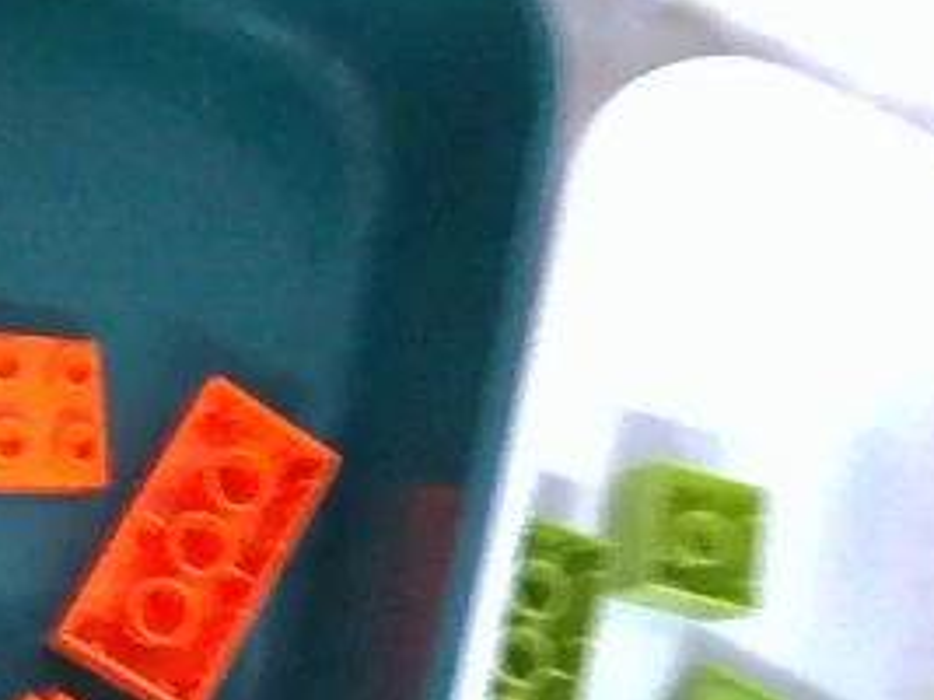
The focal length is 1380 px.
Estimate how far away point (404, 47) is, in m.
0.312
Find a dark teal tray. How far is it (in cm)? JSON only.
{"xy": [194, 57], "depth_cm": 32.1}
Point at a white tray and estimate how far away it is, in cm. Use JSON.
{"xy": [792, 285], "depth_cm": 35.9}
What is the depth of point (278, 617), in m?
0.305
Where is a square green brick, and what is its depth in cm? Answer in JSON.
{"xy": [683, 523], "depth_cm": 32.9}
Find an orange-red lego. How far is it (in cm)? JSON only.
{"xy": [162, 610], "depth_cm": 28.2}
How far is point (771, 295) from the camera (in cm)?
36.1
